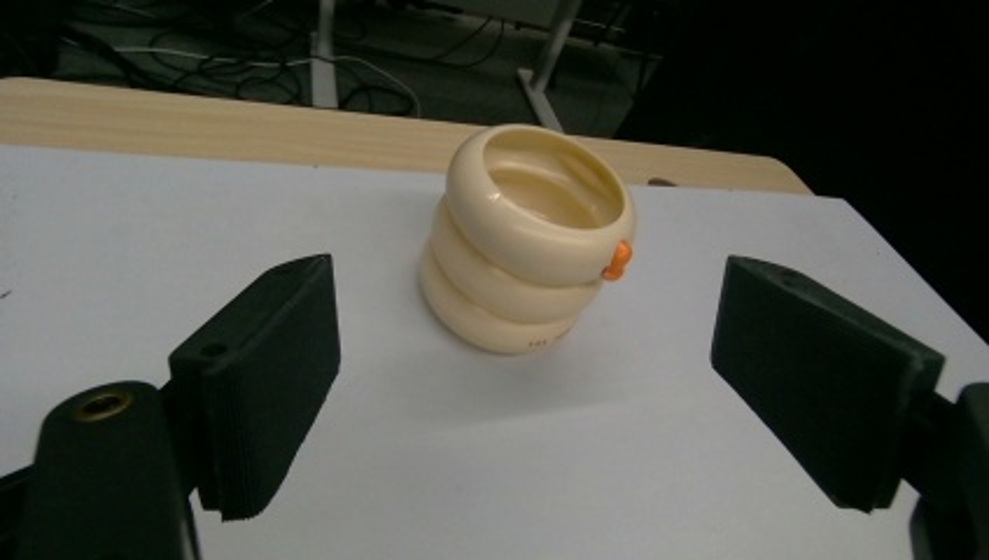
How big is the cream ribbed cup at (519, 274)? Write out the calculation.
Physical span ≈ 12.7 cm
Edges: (495, 350), (563, 136)
Span in the image = √((563 - 495)² + (350 - 136)²) = 225 px
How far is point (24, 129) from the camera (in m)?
0.30
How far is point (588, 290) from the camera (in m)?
0.27
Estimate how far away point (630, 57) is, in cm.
233.1
